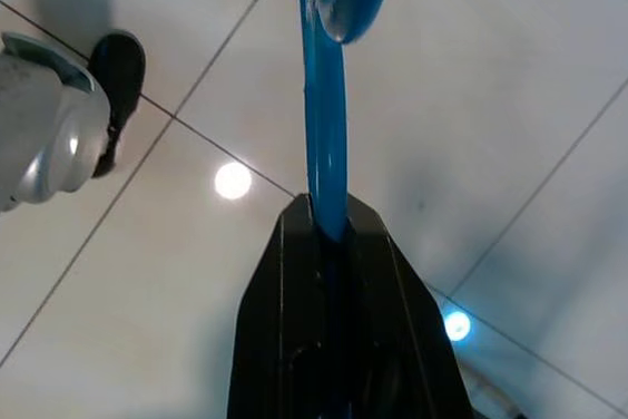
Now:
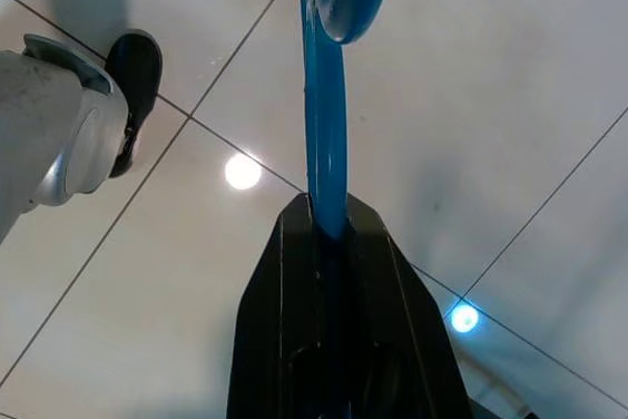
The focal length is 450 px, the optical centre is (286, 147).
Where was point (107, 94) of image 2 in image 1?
[88, 92]
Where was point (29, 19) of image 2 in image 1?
[12, 20]
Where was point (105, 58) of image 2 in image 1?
[88, 58]
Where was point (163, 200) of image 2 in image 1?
[147, 201]
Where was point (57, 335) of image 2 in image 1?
[39, 341]
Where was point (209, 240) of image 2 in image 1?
[195, 242]
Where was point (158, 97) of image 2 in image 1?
[141, 97]
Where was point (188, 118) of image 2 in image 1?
[172, 119]
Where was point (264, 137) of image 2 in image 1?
[249, 138]
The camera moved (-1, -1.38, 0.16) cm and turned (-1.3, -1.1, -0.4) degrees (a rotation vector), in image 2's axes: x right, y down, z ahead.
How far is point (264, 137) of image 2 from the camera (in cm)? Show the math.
Match in image 1: (249, 138)
Lens distortion: small
With the camera's turn undone = (249, 138) rotated by (1.3, 1.1, 0.4) degrees = (258, 128)
Shift in y = 128 - 137 = -9 px, too small to triangulate
Estimated depth ≈ 65.2 cm
